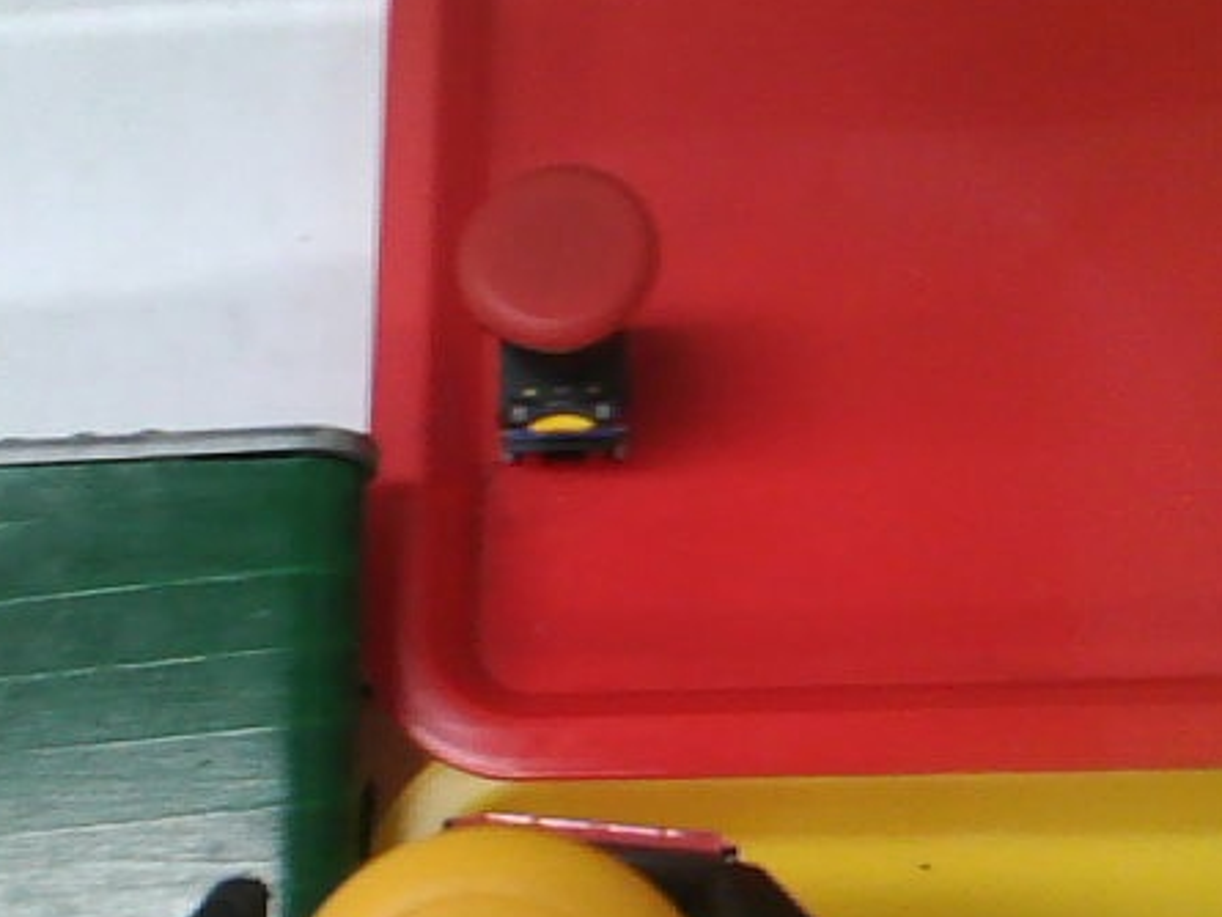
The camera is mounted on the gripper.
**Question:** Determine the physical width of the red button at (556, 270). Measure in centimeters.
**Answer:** It measures about 3.8 cm.

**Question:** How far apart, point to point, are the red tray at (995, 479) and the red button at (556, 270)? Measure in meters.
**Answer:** Straight line: 0.128 m.

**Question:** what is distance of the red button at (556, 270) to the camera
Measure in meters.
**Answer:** Roughly 0.263 m.

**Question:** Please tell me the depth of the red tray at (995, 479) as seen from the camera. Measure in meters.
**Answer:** The camera is 0.323 m from the red tray at (995, 479).

